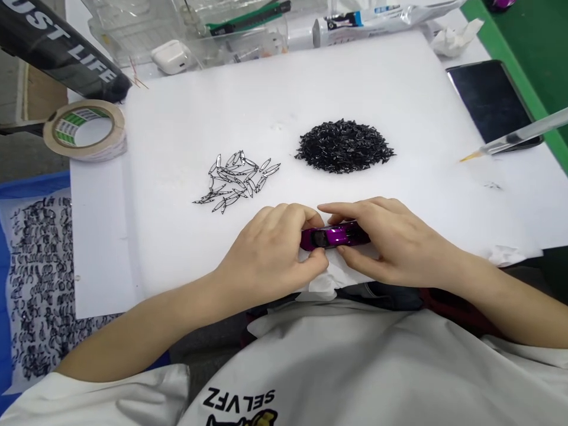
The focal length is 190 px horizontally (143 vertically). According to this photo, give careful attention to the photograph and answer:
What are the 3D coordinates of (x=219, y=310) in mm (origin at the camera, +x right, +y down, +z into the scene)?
(-45, 91, 134)

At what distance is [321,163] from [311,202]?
0.197 feet

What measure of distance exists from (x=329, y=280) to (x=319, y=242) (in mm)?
52

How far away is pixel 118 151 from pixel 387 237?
35.2 centimetres

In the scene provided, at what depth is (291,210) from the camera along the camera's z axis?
15.5 cm

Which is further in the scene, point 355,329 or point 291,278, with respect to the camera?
point 355,329

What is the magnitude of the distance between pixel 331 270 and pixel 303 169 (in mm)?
149

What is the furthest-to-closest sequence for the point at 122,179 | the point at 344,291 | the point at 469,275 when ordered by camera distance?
the point at 344,291
the point at 122,179
the point at 469,275

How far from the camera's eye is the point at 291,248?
143 mm

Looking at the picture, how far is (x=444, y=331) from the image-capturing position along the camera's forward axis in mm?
203

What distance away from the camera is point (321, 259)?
162mm

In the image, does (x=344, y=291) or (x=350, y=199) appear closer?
(x=350, y=199)

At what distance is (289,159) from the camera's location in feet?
0.72

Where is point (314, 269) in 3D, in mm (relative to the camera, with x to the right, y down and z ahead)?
(26, 62, 155)

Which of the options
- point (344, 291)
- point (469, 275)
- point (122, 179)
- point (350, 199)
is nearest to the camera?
point (469, 275)

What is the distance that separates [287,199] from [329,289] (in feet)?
0.43

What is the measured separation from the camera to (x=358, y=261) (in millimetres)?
155

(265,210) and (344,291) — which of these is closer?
(265,210)

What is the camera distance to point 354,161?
0.20 metres

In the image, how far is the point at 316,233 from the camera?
18.8 cm

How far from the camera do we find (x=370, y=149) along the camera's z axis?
0.661ft

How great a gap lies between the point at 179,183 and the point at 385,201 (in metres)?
0.23

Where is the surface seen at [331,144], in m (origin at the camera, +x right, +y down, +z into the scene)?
(0.053, -0.102, 0.206)
